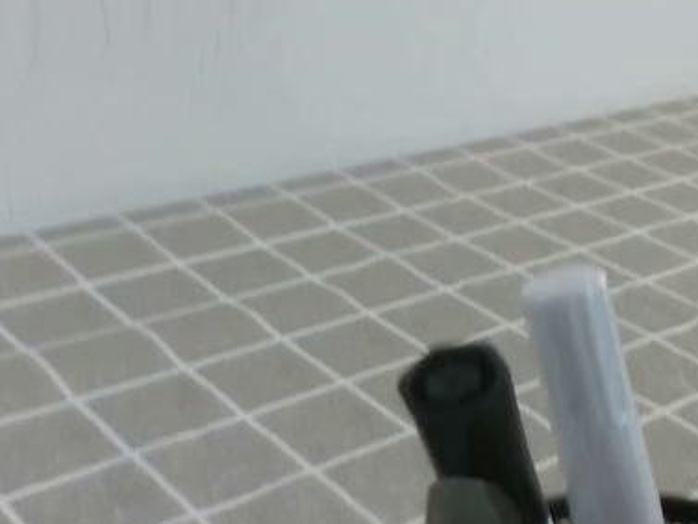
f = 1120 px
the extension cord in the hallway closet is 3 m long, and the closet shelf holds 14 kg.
1. How far is the point at (82,482) from where the picture was taken?
about 0.355 m
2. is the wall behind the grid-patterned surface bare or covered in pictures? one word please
bare
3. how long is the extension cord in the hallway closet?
the extension cord is 3 m long.
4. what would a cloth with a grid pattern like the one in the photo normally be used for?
it's normally used to cover and protect a surface like a table.
5. Hey, which is nearer the camera, the point at (317,219) or the spot located at (469,404)?
the spot located at (469,404)
6. How far into the scene is the point at (234,49), counting from the camera?
about 0.568 m
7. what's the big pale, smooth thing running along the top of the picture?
it looks like a plain white wall.
